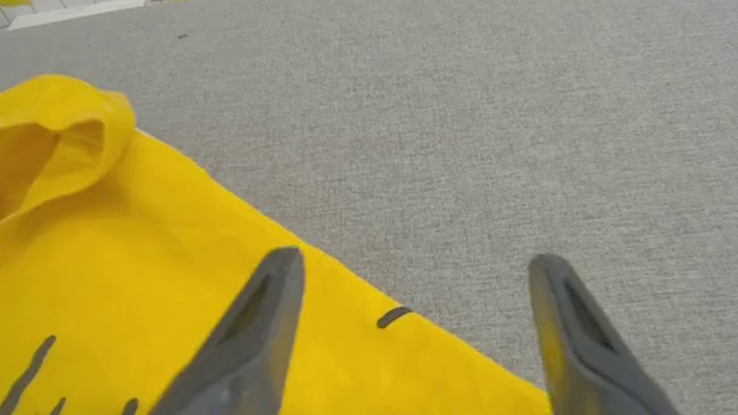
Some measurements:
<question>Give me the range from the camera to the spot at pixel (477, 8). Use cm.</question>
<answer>31.9</answer>
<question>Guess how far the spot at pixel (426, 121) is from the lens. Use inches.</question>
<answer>10.1</answer>
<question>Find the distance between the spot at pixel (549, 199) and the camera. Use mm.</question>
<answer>216</answer>
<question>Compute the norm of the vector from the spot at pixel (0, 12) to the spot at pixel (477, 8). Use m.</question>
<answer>0.908</answer>
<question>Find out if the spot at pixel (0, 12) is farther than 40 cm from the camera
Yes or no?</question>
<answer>yes</answer>
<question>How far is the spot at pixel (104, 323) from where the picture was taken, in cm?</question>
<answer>17.9</answer>
